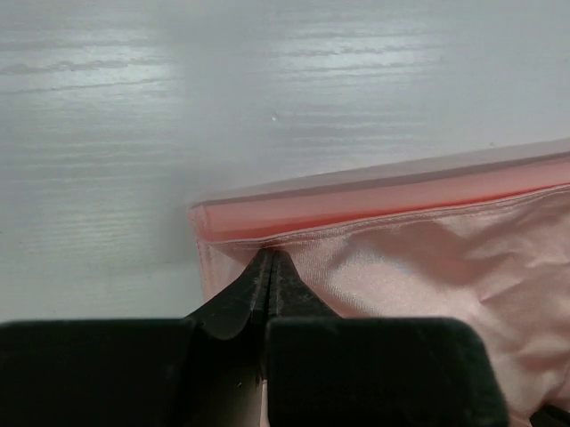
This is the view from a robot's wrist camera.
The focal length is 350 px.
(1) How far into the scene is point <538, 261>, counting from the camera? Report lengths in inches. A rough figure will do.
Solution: Approximately 8in.
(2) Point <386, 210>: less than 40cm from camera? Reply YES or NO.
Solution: YES.
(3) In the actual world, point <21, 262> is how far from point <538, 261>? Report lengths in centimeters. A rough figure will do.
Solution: Approximately 27cm.
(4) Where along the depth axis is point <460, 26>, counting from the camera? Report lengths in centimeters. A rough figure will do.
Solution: Approximately 14cm.
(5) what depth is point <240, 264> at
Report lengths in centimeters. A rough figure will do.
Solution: Approximately 17cm.
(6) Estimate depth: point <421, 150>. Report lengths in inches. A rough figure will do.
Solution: Approximately 6in.
